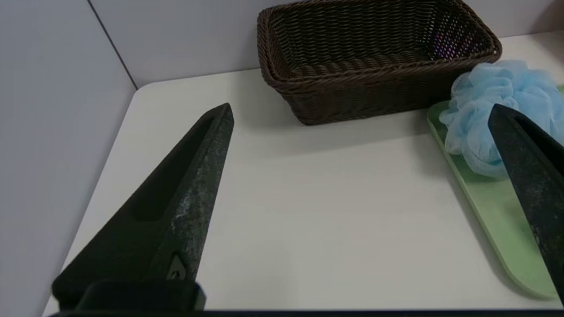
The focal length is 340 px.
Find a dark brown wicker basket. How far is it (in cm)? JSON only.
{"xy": [365, 55], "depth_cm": 56.8}
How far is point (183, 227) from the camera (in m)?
0.078
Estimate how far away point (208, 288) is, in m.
0.324
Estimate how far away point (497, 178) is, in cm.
38.7
